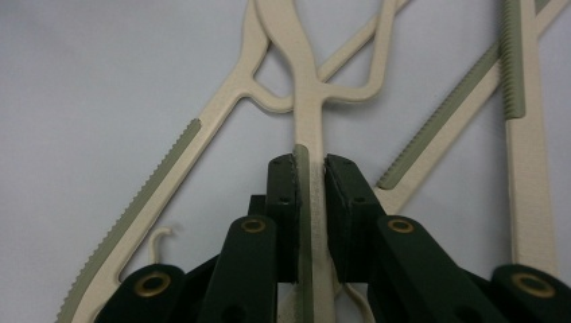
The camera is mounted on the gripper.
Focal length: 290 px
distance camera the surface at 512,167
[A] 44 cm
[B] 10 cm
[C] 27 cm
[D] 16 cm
[B] 10 cm
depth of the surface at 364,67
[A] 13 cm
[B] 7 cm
[A] 13 cm
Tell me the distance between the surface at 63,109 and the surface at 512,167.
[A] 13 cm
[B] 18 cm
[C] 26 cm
[B] 18 cm
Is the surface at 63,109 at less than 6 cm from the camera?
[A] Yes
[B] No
[B] No
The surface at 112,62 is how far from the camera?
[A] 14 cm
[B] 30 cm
[A] 14 cm
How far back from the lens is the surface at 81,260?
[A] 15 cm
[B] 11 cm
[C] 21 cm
[B] 11 cm
